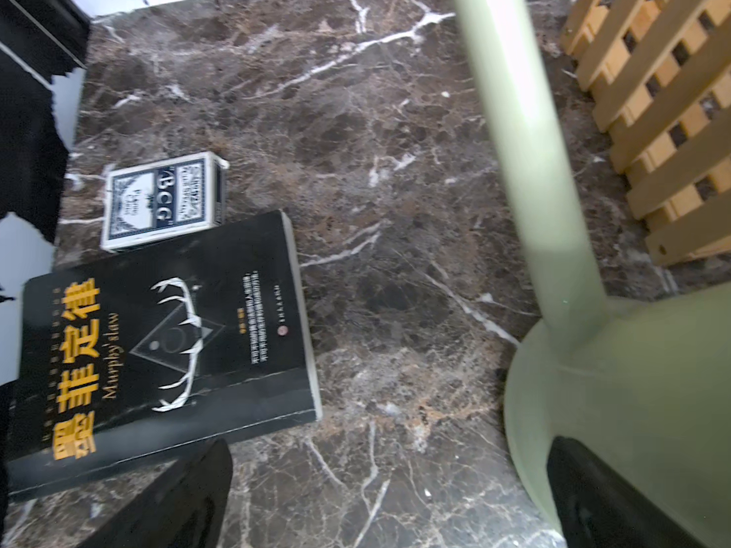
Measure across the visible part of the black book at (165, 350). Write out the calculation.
True span ≈ 21.5 cm
Endpoints: (16, 392), (305, 312)
Span in the image = sqrt((305 - 16)^2 + (392 - 312)^2) = 300 px
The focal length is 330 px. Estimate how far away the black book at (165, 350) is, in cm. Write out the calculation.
Depth = focal length * true span / span in the image = 330 * 21.5 / 300 = 23.6 cm
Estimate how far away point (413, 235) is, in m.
0.261
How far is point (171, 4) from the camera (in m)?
0.360
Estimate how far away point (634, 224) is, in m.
0.249
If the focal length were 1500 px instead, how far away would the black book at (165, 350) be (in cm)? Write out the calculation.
Depth = focal length * true span / span in the image = 1500 * 21.5 / 300 = 107.5 cm
